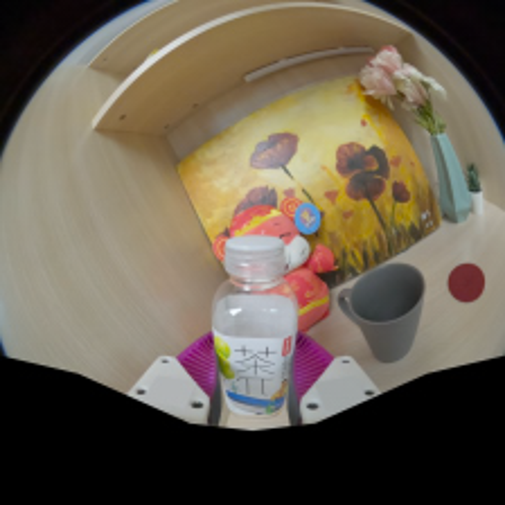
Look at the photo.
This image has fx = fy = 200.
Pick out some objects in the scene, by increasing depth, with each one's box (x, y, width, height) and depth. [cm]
1. gray mug: [338, 264, 88, 99], 20.5 cm
2. red plush toy: [212, 194, 124, 137], 31.6 cm
3. poppy flower painting: [178, 77, 262, 205], 32.0 cm

